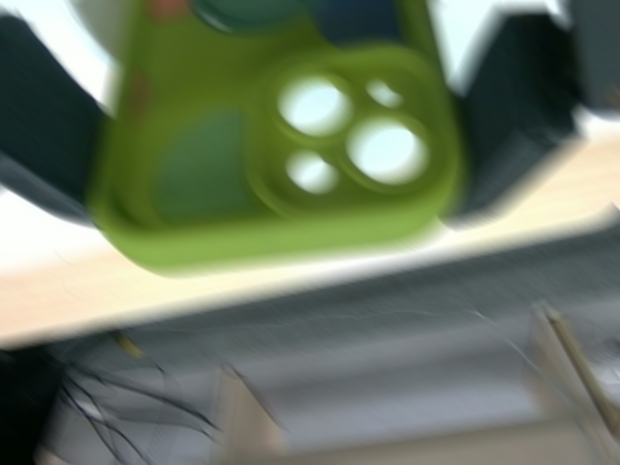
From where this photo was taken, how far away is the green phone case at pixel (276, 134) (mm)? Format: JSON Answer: {"result_mm": 86}
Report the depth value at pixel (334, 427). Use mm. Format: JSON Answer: {"result_mm": 2049}
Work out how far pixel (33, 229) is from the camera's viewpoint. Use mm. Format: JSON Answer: {"result_mm": 278}
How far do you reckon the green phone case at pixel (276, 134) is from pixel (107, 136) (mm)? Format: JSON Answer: {"result_mm": 37}
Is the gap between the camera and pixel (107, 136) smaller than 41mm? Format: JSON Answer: {"result": false}
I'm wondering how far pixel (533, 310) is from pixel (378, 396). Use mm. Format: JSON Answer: {"result_mm": 767}
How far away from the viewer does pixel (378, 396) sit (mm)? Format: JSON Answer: {"result_mm": 1860}
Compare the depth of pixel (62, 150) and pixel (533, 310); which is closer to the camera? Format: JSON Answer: {"result": "pixel (62, 150)"}
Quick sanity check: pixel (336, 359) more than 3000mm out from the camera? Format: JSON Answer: {"result": false}
